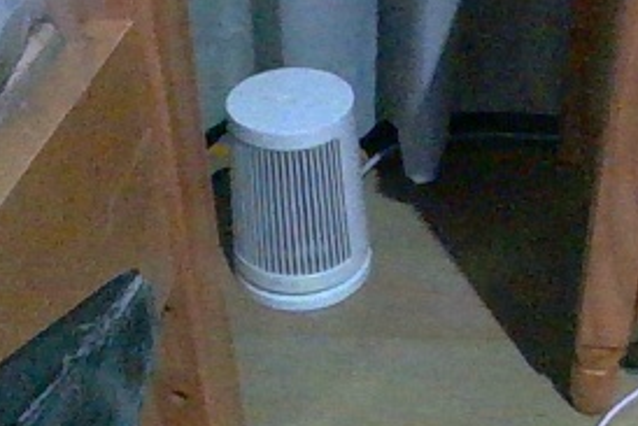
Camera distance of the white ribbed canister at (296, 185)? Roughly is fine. 82 centimeters.
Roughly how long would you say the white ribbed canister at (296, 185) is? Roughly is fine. 23 centimeters.
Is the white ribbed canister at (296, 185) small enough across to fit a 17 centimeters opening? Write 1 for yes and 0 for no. 1
